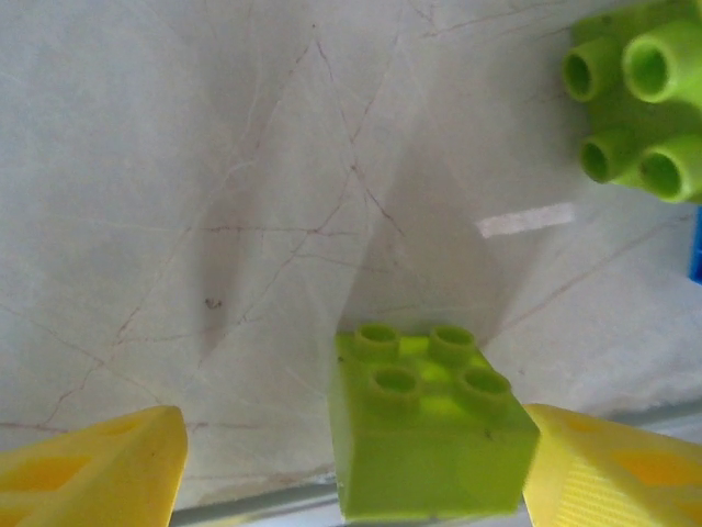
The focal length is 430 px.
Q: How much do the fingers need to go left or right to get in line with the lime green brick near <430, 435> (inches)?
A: 0.5 in to the right
